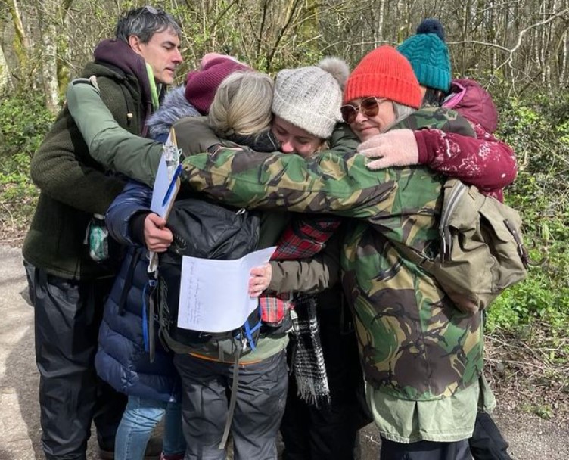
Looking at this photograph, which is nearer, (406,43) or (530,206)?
(406,43)

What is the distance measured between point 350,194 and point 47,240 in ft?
4.87

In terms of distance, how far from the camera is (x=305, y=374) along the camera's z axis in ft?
7.72

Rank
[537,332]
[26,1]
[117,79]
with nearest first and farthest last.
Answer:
[117,79] → [537,332] → [26,1]

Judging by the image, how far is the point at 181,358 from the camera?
2041mm

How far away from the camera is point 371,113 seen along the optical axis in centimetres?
190

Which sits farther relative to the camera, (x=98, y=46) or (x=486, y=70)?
(x=486, y=70)

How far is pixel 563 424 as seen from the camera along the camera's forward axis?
3111 mm

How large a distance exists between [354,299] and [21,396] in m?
2.72

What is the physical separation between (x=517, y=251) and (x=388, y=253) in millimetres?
413

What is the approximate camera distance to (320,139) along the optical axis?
6.34 ft

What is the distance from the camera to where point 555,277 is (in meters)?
4.45

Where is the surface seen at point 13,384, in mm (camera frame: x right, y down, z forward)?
(-1828, 1046, 3775)

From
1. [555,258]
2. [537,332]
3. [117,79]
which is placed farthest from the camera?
[555,258]

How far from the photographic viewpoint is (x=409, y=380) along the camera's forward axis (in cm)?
185

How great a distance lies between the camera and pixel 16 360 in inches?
161

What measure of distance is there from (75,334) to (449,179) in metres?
1.83

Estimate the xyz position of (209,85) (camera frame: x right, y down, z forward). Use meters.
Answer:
(-0.28, -0.55, 2.12)

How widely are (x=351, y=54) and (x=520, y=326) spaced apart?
24.1ft

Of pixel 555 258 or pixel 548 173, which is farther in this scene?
pixel 548 173

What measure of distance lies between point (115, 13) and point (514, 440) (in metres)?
7.71

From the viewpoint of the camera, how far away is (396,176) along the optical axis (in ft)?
5.63

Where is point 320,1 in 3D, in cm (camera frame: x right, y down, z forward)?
(50, -316, 775)
